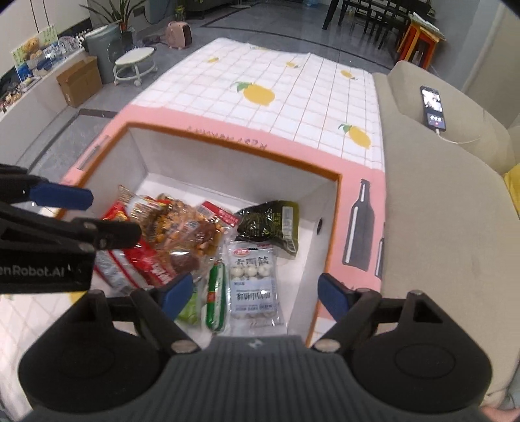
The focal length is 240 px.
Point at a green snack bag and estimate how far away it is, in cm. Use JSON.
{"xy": [273, 221], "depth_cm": 32.1}
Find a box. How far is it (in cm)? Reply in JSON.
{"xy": [80, 81], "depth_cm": 103.8}
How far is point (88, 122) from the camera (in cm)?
104.4
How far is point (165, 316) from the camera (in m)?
0.071
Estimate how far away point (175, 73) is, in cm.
56.4
